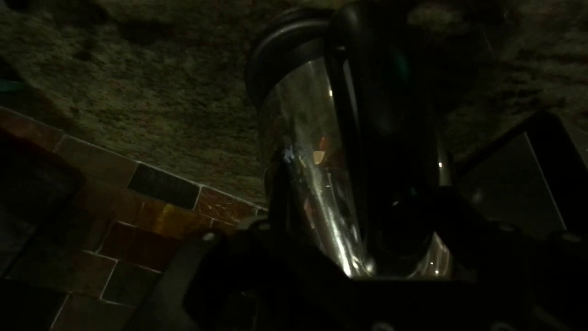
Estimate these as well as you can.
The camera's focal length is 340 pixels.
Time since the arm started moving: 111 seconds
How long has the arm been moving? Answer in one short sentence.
The arm has been moving for 111 seconds.
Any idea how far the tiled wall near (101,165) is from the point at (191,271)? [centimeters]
44.5
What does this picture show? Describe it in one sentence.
A dimly lit view from a gripper shows a shiny metal kettle-like vessel with a black handle, near a stone-like surface and multicoloured tiles.
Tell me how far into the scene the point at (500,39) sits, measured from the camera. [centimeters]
29.7
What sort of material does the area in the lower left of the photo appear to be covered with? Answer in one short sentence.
It is covered with rectangular tiles in dark and reddish-brown tones, separated by pale grout lines.
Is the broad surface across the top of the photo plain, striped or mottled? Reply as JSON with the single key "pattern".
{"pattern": "mottled"}
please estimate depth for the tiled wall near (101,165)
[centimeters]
46.8
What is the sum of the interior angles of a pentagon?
540 degrees
